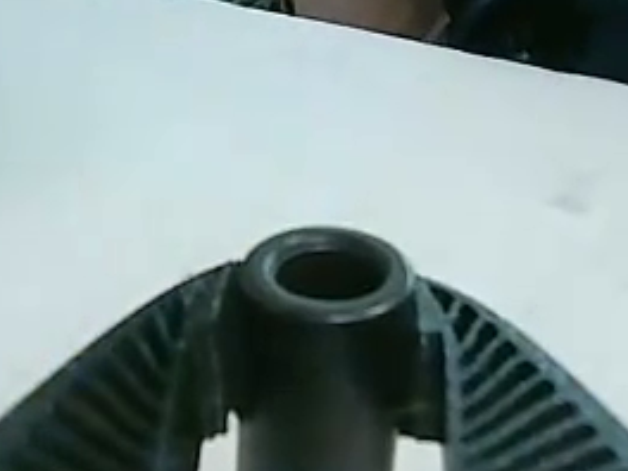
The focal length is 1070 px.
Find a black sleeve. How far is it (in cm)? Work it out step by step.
Pixel: (317, 412)
Opposite edges: (234, 397), (414, 402)
Span in pixels = sqrt((414 - 234)^2 + (402 - 397)^2) = 180 px
Physical span ≈ 2.2 cm
Depth = focal length * physical span / span in pixels = 1070 * 2.2 / 180 = 13.1 cm
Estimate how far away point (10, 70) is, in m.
0.49
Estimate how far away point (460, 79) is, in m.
0.48
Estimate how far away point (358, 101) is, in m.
0.47
